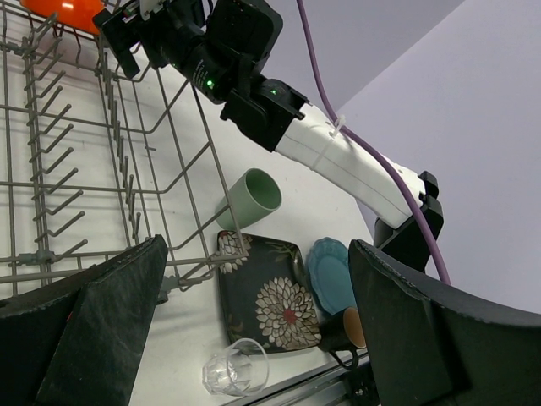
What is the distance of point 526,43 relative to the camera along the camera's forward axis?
74.0cm

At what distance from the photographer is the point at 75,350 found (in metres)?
0.081

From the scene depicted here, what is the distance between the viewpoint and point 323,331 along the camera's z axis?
57.4 cm

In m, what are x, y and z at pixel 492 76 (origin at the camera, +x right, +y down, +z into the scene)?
(0.534, -0.308, 0.782)

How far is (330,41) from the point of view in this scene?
837 millimetres

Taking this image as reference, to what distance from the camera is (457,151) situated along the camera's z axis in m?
0.827

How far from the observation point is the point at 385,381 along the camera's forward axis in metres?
0.102

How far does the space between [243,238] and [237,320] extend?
138 mm

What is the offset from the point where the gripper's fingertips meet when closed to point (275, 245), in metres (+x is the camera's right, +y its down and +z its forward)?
(0.018, 0.057, 0.464)

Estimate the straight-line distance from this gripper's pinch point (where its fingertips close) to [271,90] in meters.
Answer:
0.272

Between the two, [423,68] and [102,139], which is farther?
[423,68]

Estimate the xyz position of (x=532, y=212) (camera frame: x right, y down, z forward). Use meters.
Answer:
(0.570, 0.016, 0.709)

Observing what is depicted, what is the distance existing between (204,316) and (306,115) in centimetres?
30.8

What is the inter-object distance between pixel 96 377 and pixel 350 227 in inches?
32.41

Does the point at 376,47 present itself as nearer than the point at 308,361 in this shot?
No

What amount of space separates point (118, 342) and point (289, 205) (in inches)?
25.40

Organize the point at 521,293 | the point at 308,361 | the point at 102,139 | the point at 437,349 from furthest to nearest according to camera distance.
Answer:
the point at 521,293 > the point at 308,361 > the point at 102,139 > the point at 437,349

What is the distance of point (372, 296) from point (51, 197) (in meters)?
0.427

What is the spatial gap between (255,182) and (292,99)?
0.667 feet

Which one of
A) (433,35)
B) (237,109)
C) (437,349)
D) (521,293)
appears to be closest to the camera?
(437,349)

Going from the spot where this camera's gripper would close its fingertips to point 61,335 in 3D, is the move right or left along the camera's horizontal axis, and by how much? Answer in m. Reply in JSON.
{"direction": "left", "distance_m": 0.042}

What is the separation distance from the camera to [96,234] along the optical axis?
0.424m

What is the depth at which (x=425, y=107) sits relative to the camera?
0.893 metres

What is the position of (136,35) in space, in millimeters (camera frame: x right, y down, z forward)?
(-152, -195, 376)

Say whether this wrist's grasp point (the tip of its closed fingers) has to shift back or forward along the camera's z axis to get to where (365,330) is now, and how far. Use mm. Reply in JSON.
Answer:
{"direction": "back", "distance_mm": 27}

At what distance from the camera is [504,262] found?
0.739 metres

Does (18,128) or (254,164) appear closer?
(18,128)
